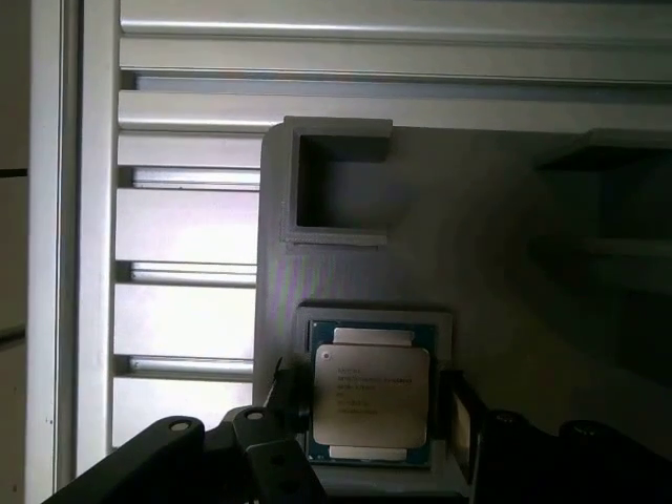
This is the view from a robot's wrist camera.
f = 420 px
- the point at column 408, row 355–the pale ribbed metal table at pixel column 179, row 225 distance: 4.2 inches.
- sensor-to-pale ribbed metal table at pixel column 179, row 225 distance: 6.8 inches.
- the point at column 508, row 359 depth from viewpoint: 6.5 inches.
- the point at column 253, row 344 distance from lens: 6.5 inches.
- the point at column 408, row 355 depth (from camera): 6.2 inches.
- the point at column 250, row 132–the point at column 253, row 344 distance: 3.4 inches.
